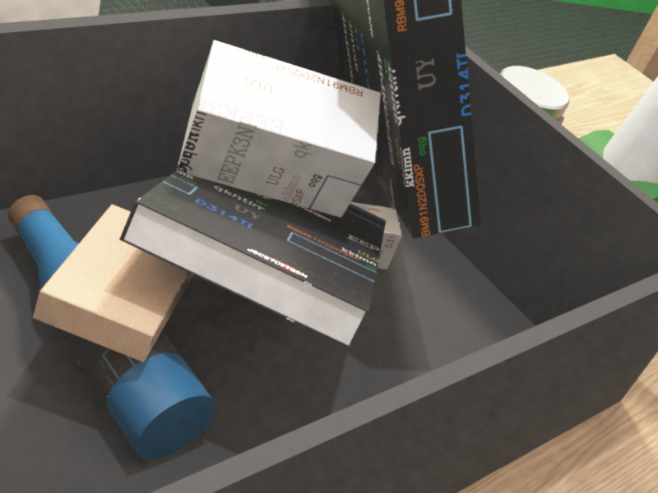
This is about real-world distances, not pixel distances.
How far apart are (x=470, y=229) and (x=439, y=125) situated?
26.9cm

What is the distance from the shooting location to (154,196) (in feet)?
2.00

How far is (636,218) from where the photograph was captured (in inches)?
30.16

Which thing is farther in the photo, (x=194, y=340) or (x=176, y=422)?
(x=194, y=340)

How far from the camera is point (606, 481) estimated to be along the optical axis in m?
0.76

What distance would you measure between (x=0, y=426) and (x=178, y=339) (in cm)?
15.2

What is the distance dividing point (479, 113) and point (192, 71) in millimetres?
260

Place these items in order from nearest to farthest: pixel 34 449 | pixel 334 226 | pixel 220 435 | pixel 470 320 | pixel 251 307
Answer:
pixel 34 449, pixel 220 435, pixel 334 226, pixel 251 307, pixel 470 320

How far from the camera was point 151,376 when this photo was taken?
621 millimetres

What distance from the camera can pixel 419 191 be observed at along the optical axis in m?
0.67

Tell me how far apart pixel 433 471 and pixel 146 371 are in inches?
7.86

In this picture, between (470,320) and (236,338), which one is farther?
(470,320)

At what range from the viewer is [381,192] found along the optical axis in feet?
3.15

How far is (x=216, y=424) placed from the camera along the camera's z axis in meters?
0.68

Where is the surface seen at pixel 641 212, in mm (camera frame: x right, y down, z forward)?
(249, -27, 761)

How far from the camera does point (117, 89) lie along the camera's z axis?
2.529 feet

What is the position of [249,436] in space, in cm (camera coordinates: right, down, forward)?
(-5.7, 13.6, 68.2)
